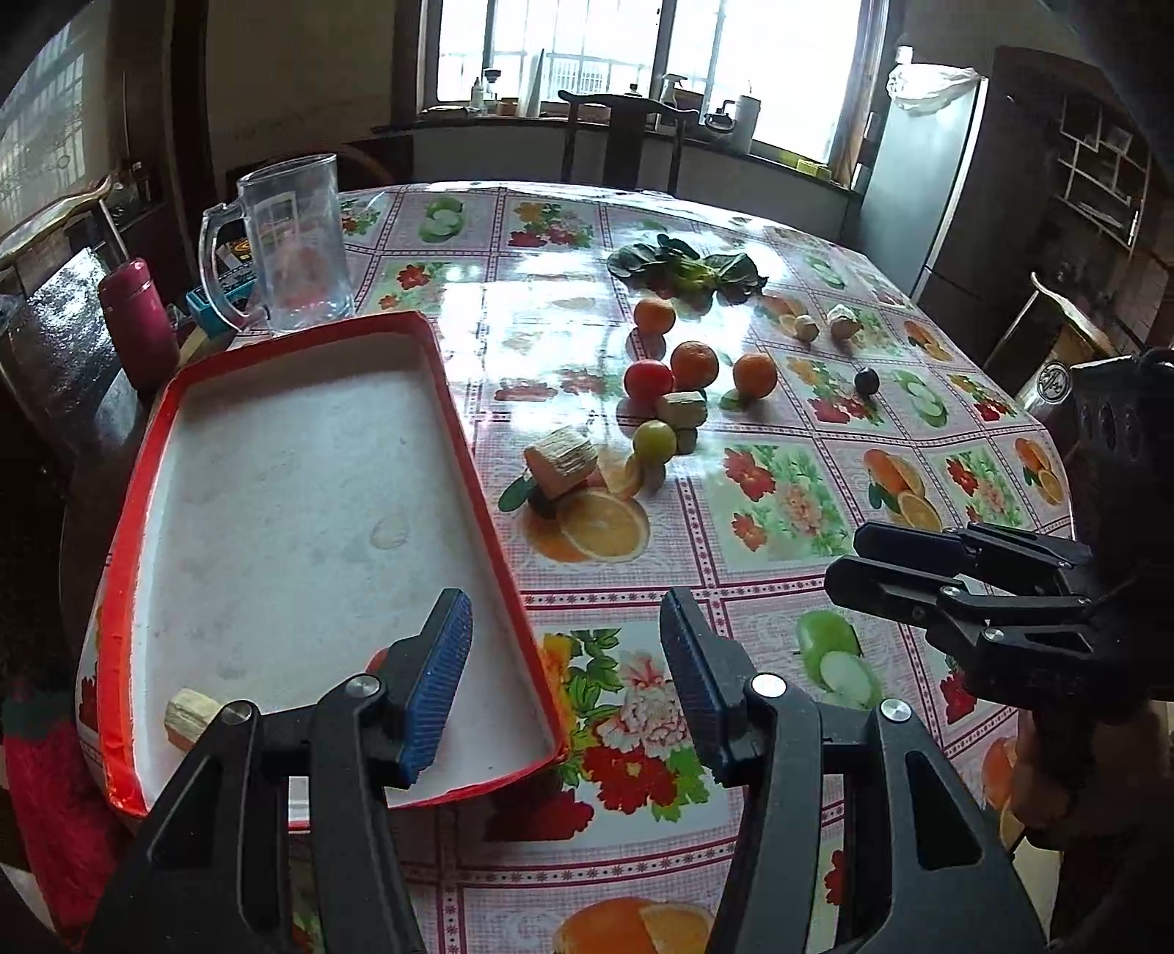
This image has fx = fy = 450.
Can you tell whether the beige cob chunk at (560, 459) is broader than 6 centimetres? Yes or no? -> No
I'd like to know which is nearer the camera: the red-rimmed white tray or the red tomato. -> The red-rimmed white tray
